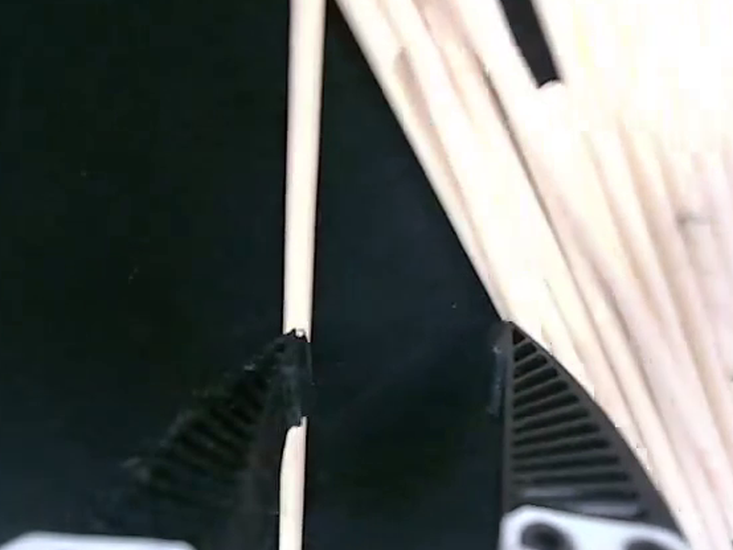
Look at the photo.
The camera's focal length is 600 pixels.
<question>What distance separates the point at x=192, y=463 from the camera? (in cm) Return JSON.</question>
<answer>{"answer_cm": 9.2}</answer>
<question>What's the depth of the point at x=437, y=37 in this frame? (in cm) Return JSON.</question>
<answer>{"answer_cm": 10.7}</answer>
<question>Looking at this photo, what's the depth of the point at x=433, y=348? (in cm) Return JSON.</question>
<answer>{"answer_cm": 13.7}</answer>
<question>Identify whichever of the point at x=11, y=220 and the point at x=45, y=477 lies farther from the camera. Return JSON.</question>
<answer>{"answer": "point at x=45, y=477"}</answer>
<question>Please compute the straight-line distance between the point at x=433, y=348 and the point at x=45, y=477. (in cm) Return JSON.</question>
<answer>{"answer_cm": 10.0}</answer>
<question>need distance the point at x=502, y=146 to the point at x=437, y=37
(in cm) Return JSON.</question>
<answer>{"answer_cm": 2.4}</answer>
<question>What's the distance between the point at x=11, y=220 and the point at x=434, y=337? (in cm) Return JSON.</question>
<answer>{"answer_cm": 9.2}</answer>
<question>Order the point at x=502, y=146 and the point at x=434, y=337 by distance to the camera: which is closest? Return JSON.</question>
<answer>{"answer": "point at x=502, y=146"}</answer>
